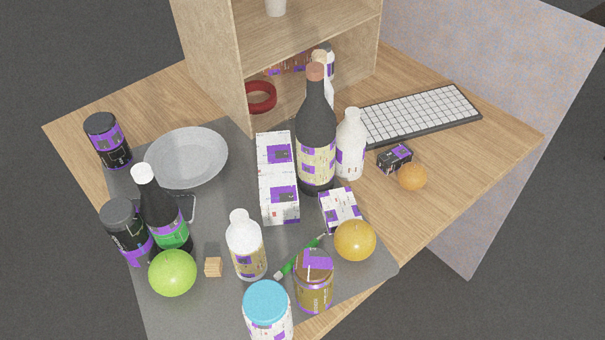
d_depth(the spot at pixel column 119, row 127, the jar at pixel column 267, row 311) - 0.30 metres
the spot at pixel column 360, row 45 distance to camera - 1.16 metres
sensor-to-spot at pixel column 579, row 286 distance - 1.54 metres
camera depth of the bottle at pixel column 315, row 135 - 0.78 metres
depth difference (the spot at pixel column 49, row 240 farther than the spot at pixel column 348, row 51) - 0.52 metres
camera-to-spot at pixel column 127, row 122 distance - 1.08 metres
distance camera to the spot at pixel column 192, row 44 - 1.04 metres
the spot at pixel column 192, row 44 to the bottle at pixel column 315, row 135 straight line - 0.45 metres
